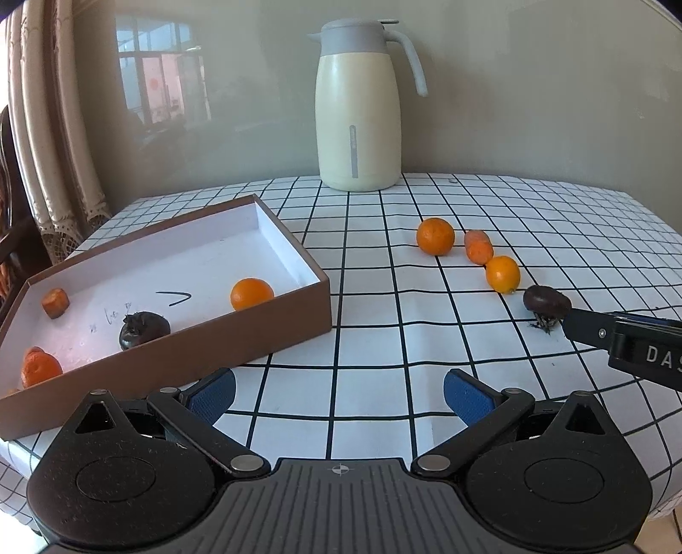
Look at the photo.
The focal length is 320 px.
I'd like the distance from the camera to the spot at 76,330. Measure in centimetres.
about 23.9 cm

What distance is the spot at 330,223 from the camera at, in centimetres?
about 38.1 cm

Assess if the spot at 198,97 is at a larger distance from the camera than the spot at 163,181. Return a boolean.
false

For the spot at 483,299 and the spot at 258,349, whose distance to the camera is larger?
the spot at 483,299

